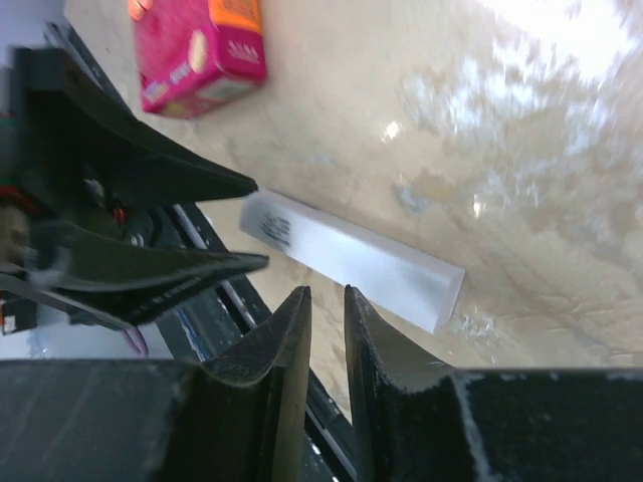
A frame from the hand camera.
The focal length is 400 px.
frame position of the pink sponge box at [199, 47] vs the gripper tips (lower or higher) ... higher
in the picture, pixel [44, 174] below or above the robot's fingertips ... above
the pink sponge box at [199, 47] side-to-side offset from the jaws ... 8 cm to the left
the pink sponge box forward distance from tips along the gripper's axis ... 17 cm
